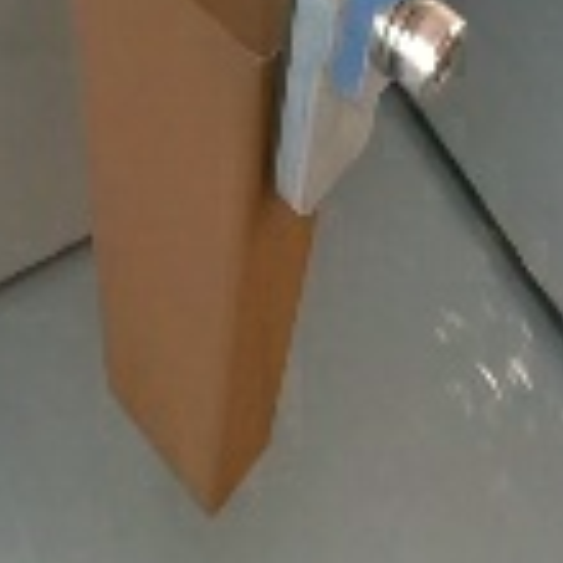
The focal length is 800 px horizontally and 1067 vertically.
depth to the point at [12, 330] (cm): 36
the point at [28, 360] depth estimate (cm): 35
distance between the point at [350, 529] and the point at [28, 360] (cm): 15
